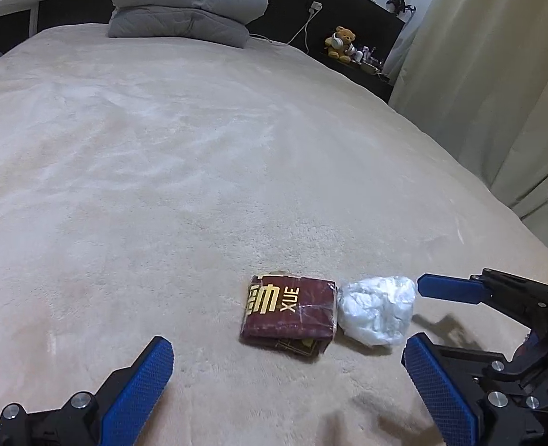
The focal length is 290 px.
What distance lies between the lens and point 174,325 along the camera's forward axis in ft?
0.504

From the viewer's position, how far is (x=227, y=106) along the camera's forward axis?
1.432 ft

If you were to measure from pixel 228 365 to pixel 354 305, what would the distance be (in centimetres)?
8.7

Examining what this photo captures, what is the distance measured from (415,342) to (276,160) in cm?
26.8

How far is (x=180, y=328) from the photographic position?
0.154m

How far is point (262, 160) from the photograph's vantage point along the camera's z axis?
0.324 m

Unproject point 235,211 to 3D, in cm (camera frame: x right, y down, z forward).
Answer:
(-3.2, -1.0, 24.5)

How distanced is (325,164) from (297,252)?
178mm

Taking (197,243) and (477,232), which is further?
(477,232)

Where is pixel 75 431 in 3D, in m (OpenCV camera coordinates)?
(-0.053, 0.051, 0.048)

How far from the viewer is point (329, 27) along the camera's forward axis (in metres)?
1.647

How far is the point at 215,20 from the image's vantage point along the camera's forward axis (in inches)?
40.33

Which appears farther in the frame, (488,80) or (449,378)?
(488,80)

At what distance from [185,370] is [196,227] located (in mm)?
110

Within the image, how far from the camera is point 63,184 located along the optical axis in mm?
206

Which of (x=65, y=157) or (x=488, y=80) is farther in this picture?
(x=488, y=80)

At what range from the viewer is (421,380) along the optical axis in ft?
0.286

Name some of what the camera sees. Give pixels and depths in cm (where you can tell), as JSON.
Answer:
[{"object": "teddy bear", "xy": [340, 43], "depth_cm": 167.1}, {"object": "folded grey quilt", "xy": [185, 14]}, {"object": "crumpled white plastic bag", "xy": [376, 310], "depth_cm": 17.4}, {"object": "dark red packet", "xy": [288, 315], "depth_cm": 16.4}]
